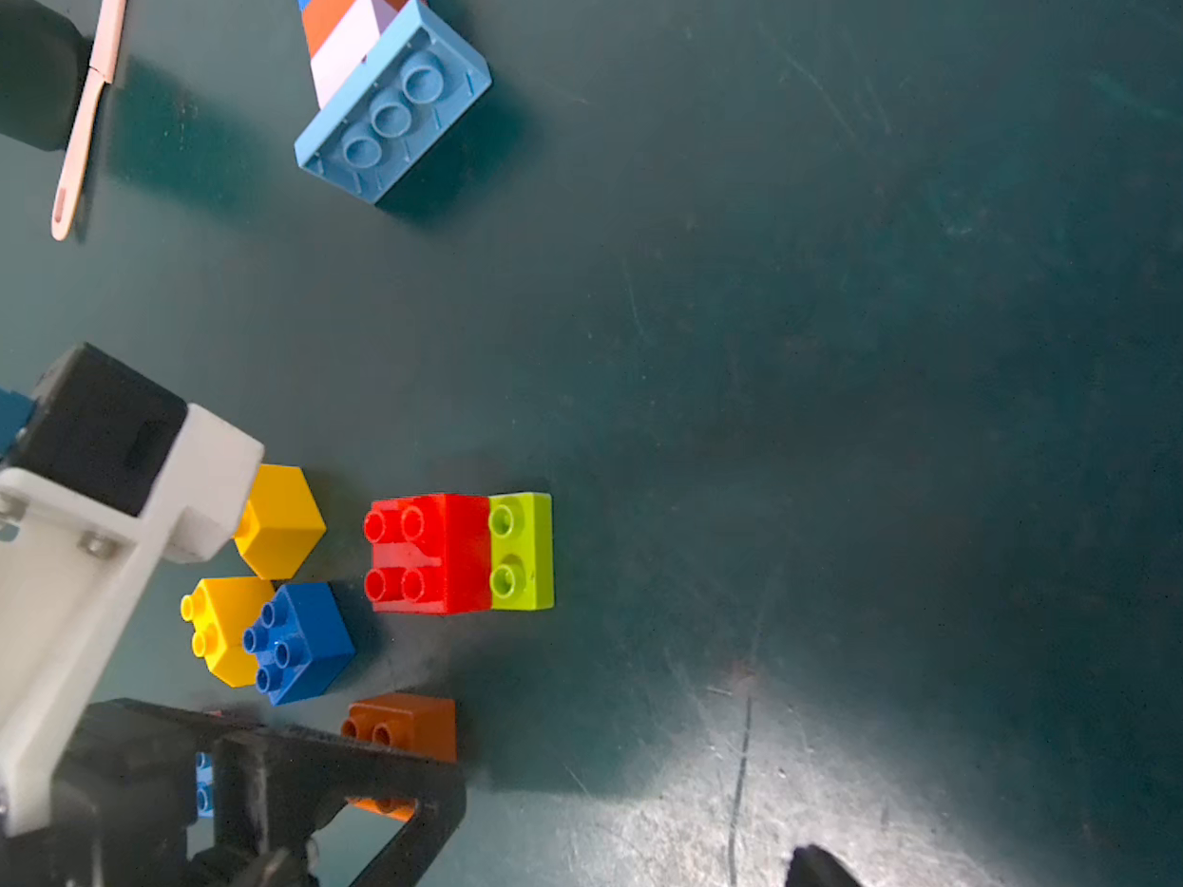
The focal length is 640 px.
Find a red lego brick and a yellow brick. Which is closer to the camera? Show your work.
Red lego brick: pixel (427, 533), depth ≈ 18.7 cm
Yellow brick: pixel (280, 521), depth ≈ 24.5 cm
Comparison: 18.7 < 24.5
Closer: red lego brick
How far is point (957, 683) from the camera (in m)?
0.130
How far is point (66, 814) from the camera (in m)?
0.119
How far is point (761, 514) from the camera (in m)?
0.155
